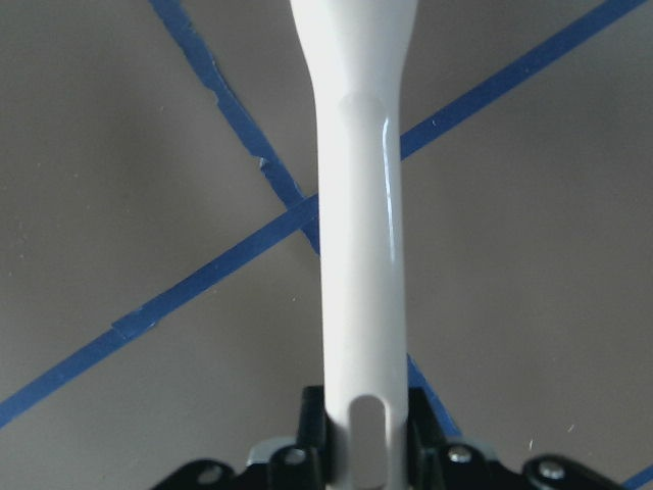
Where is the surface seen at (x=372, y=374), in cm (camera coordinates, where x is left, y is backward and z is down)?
(-1.1, -13.1, 3.7)

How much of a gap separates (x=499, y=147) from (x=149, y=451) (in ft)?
0.742

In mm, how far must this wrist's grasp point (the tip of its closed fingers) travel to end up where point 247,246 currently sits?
94

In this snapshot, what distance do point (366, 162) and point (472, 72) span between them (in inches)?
4.25

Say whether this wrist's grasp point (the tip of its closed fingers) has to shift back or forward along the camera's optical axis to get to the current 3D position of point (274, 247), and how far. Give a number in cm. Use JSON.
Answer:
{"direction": "forward", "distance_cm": 5.7}

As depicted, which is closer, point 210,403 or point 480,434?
point 210,403

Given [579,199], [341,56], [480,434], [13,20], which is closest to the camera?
[341,56]

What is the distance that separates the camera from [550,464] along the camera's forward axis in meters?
0.106

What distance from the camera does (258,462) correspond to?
0.383 ft

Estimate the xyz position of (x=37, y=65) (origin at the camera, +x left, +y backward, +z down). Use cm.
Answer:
(11.7, -18.6, -7.0)

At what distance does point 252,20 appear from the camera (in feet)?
0.630

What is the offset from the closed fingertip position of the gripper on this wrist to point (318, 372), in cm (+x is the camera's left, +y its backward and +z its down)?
(1.8, -7.6, 0.5)

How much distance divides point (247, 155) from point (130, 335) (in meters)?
0.100

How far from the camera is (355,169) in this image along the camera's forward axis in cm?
13.0

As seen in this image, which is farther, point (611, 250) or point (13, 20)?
point (611, 250)

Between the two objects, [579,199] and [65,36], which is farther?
[579,199]

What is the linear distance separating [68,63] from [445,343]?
0.691 feet

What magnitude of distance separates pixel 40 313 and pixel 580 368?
0.889ft

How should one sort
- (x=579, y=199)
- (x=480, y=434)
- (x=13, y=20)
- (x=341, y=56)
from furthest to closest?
(x=480, y=434) > (x=579, y=199) > (x=13, y=20) > (x=341, y=56)

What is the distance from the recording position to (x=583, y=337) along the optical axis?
0.249 metres

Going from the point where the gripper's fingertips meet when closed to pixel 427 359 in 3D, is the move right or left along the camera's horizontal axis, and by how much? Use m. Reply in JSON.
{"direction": "right", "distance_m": 0.038}

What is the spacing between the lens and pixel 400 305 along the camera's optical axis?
0.135 m

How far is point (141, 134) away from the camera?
19.8cm

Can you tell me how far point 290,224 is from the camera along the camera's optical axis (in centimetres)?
21.5

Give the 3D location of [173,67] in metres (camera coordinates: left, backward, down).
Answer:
(0.065, -0.193, -0.071)

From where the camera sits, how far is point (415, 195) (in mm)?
219

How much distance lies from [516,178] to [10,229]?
0.746 feet
